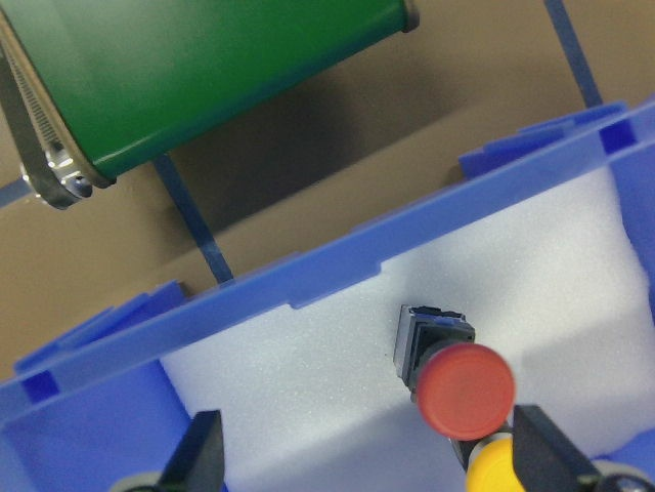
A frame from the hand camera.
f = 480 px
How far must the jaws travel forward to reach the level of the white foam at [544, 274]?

Approx. 10.7cm.

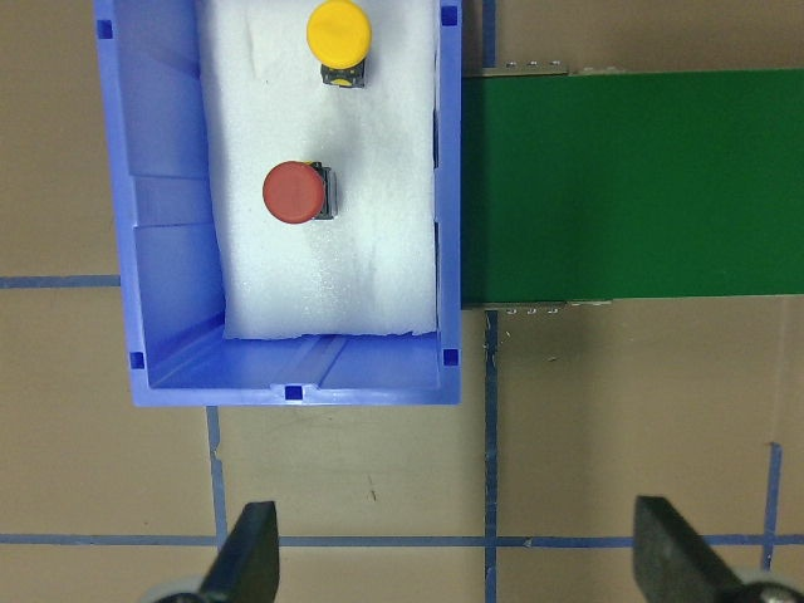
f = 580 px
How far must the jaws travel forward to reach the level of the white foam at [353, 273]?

Approx. 29.1cm.

